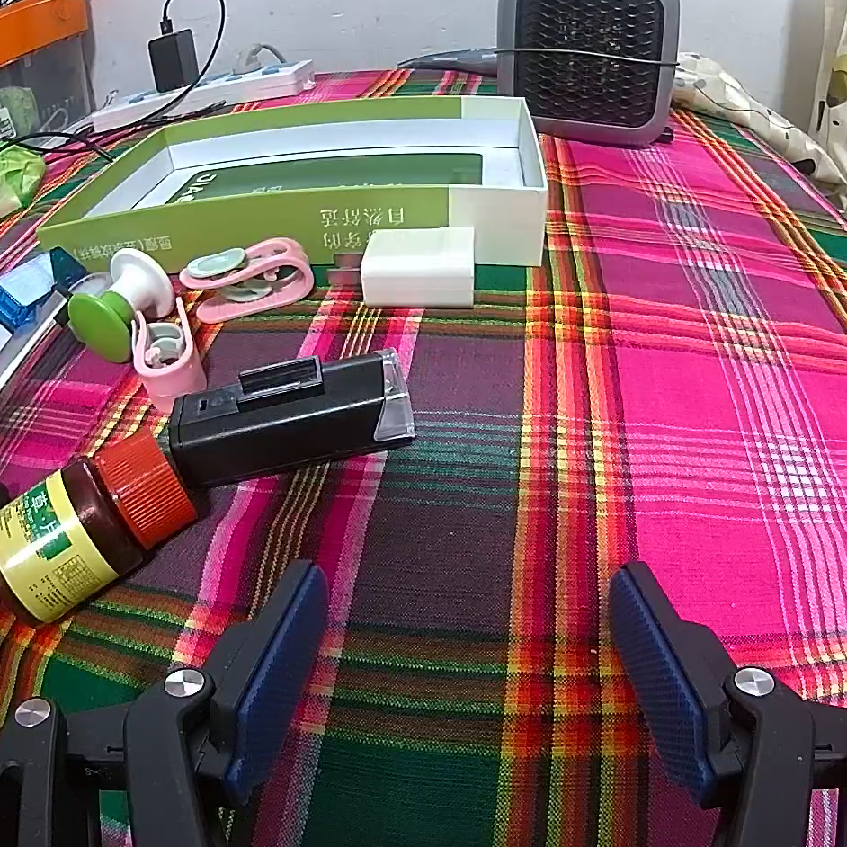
1. Does nudging the bottle @ (80, 530) on its right side, as the camera sees it, move it farther or closer, relative to the white charger cube @ (410, 266)?
Farther.
2. If this image were projected onto a thin translucent screen, which side of the white charger cube @ (410, 266) would the bottle @ (80, 530) seem to be on, left or right, to someone standing behind the screen?
Right.
3. To drop the pink-and-green plaid cloth @ (709, 392) out of the shot soonest, which way should the camera pan, left or right?
Left.
4. To set a sponge in the opposite half of the image from the red cap @ (150, 497), should the robot put it in the left or right half?
Right.
5. If the frame stays fixed, which way must the picture move to put the pink-and-green plaid cloth @ (709, 392) in the centre, left or right?
Left.
